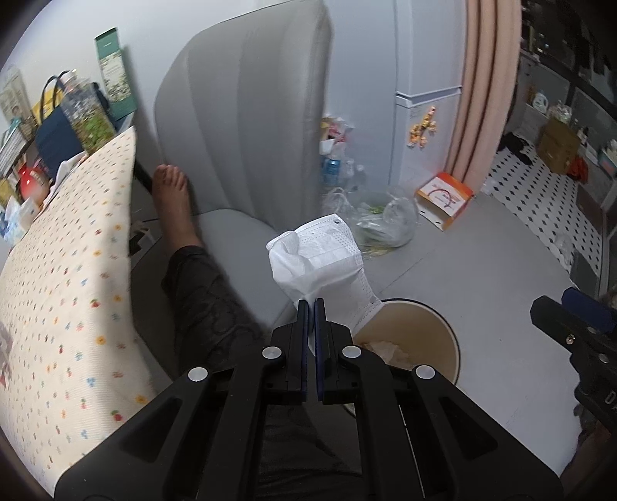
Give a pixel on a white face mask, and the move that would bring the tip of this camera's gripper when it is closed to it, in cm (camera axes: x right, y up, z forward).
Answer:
(320, 258), offset (0.8, 2.7, 2.5)

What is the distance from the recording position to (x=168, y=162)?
0.490 m

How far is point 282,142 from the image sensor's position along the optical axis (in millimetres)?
271

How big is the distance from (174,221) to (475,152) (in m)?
1.213

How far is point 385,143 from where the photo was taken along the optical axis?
80.6 cm

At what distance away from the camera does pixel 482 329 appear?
70.4cm

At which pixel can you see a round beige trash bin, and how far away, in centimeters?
(444, 332), 37.7 centimeters

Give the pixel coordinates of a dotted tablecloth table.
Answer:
(58, 270)

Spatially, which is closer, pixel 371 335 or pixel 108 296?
pixel 108 296

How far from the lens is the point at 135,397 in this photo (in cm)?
10.2

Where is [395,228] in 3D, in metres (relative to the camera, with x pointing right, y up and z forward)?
(0.307, 0.065, 0.793)

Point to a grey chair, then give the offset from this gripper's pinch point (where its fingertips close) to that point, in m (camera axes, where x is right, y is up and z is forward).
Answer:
[247, 127], offset (-0.111, 0.252, 0.255)

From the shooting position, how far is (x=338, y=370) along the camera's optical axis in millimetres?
74

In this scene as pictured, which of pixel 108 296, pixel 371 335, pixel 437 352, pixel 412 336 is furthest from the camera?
pixel 371 335

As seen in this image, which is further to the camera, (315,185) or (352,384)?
(315,185)

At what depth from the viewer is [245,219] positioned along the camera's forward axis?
0.557 m

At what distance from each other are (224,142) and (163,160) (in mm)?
195

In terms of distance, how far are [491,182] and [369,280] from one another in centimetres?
109.0

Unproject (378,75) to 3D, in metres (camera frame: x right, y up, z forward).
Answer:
(0.232, 0.568, 0.613)

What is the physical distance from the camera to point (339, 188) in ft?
2.800

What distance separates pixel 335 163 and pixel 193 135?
1.748ft
